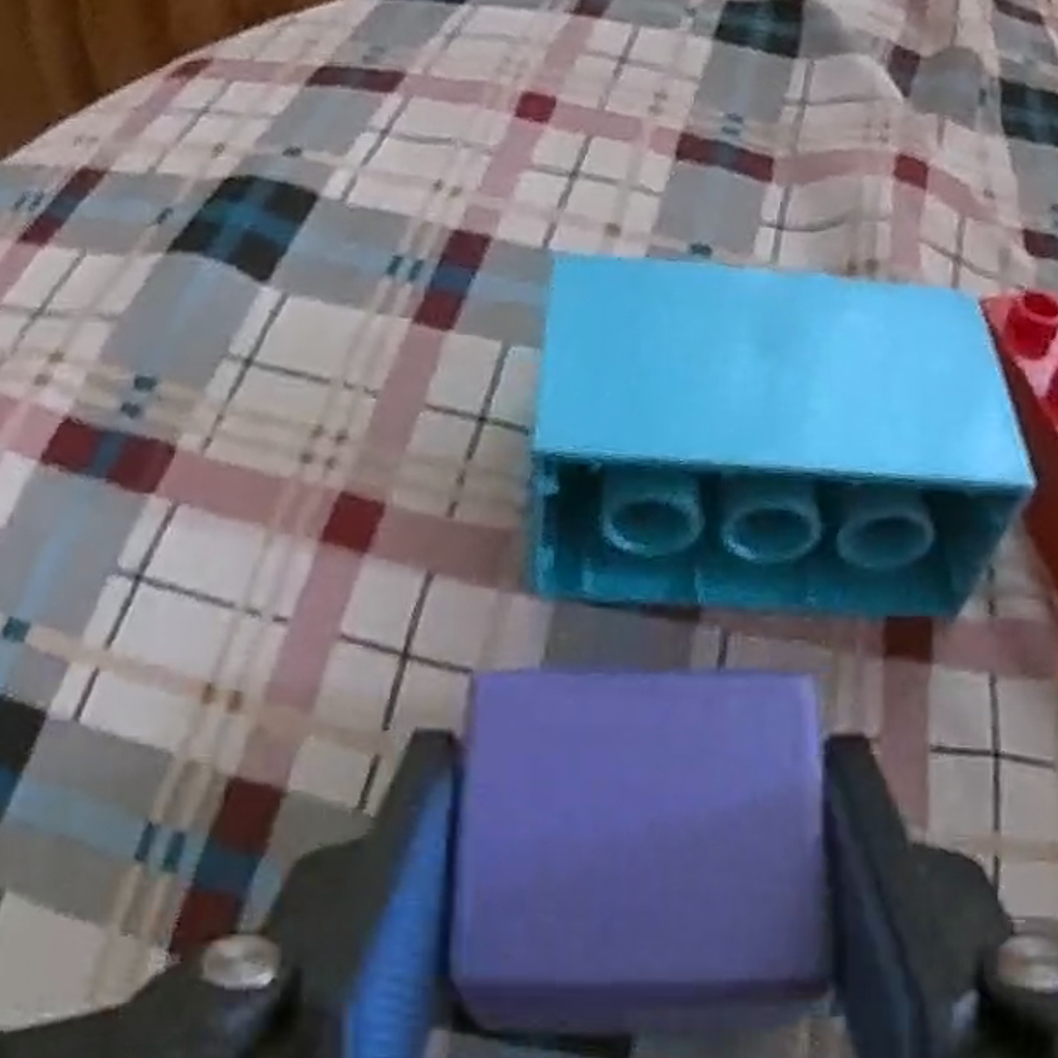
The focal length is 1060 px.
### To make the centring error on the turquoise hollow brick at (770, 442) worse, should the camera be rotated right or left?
left

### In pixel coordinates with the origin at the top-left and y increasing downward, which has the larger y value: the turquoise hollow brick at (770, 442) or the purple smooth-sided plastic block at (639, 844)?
the purple smooth-sided plastic block

